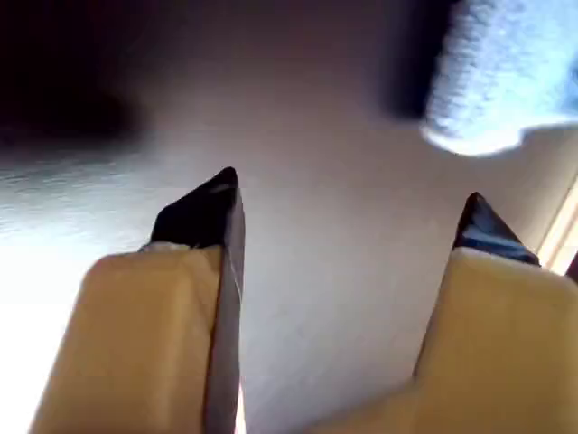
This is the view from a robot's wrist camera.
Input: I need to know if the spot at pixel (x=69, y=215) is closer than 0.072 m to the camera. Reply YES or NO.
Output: NO
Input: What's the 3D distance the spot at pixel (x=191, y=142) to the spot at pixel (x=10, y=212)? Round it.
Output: Around 0.06 m.
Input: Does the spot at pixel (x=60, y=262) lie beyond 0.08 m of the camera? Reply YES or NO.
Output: YES
